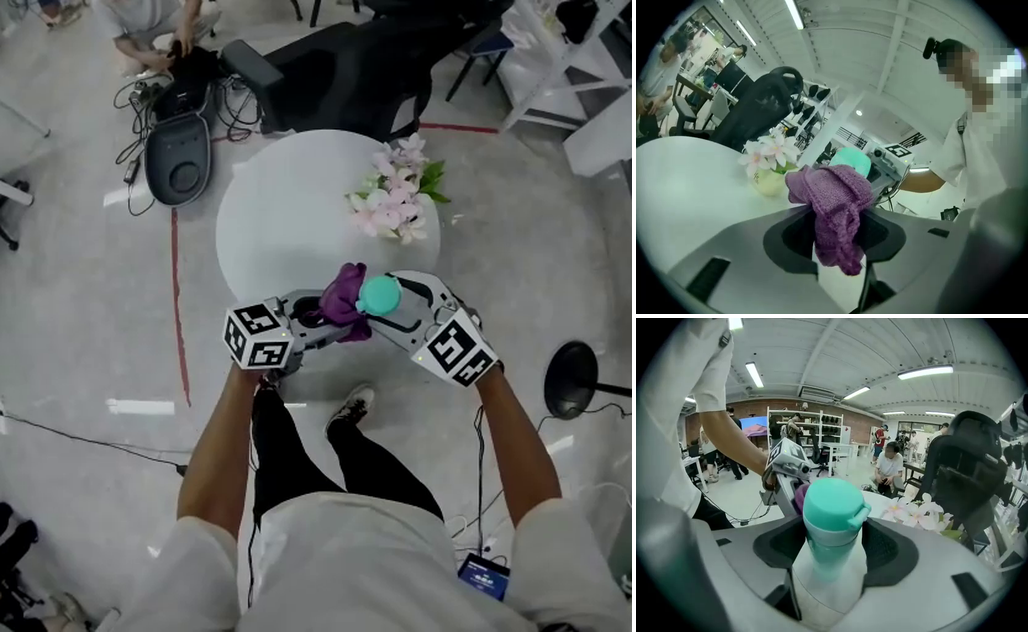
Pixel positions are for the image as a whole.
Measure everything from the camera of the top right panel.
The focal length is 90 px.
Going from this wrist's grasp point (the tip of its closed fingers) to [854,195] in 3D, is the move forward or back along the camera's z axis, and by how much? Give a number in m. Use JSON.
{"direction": "back", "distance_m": 0.031}

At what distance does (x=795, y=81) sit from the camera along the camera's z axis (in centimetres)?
42.4

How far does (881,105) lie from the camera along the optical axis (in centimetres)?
190.2

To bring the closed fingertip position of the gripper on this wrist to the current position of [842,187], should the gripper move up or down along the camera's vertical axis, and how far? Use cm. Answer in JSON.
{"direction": "up", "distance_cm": 2.6}

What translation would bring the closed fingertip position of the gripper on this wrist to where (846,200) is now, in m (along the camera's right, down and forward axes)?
(0.003, -0.015, -0.033)

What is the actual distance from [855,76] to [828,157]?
213.8 centimetres

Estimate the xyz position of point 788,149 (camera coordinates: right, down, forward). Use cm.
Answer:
(-10.4, -2.0, 20.0)

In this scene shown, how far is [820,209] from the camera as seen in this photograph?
0.075m

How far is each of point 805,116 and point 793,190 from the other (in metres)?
1.445

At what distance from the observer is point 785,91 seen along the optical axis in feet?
1.178

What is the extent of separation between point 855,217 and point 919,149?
3.814 metres

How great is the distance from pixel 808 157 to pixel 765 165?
1.653 m

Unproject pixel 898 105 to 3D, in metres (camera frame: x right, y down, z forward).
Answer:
(1.508, -1.204, 1.706)

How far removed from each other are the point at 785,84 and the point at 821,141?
1.453 meters

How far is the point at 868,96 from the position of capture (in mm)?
1932

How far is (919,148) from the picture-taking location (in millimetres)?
2461

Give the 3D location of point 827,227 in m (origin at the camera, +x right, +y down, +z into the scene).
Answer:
(-0.005, 0.062, 0.072)

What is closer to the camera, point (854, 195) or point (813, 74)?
point (854, 195)

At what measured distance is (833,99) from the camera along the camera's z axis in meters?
1.662

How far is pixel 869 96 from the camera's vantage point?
187.5cm

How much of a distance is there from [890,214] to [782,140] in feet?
0.741

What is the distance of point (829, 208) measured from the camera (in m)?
0.076

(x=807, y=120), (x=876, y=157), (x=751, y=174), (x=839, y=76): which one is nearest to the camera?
(x=751, y=174)

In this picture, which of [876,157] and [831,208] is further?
[876,157]

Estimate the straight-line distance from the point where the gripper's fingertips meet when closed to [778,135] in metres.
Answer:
0.188

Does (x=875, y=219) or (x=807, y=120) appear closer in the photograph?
(x=875, y=219)

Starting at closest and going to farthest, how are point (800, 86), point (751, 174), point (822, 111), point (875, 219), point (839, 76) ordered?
point (875, 219), point (751, 174), point (800, 86), point (822, 111), point (839, 76)
